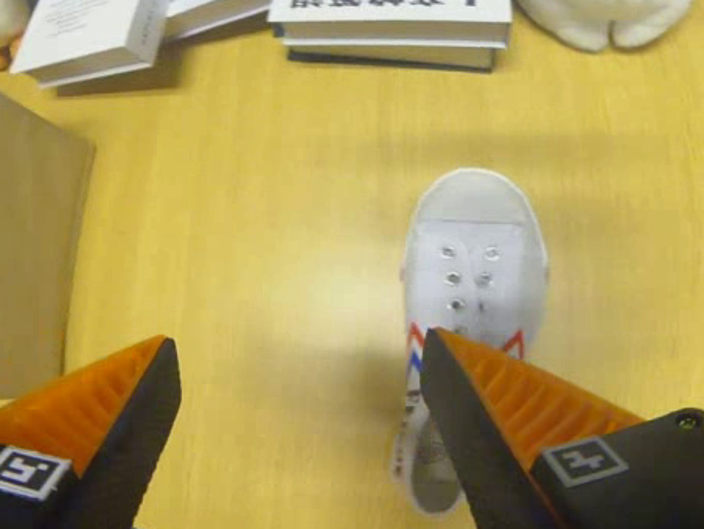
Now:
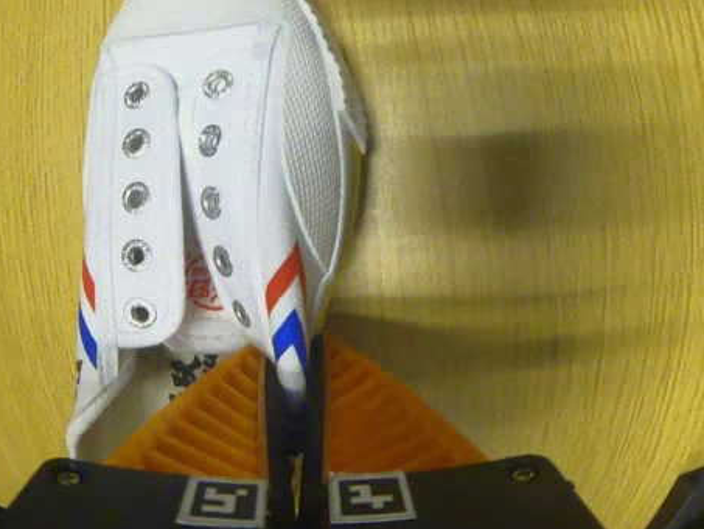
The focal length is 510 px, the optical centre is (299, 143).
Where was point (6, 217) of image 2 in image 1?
[273, 310]
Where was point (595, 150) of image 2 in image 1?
[654, 291]
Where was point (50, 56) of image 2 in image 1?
[332, 207]
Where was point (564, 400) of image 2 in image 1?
hidden
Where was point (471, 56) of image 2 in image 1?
[596, 238]
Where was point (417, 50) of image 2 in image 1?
[569, 233]
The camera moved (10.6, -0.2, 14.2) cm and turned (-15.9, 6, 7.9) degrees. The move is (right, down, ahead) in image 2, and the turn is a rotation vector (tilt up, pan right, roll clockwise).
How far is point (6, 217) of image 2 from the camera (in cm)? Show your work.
Match in image 1: (273, 310)
Lens distortion: too large to triangulate
Depth: about 22.9 cm
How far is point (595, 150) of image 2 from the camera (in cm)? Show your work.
Match in image 1: (654, 291)
Lens distortion: too large to triangulate
Depth: about 17.0 cm
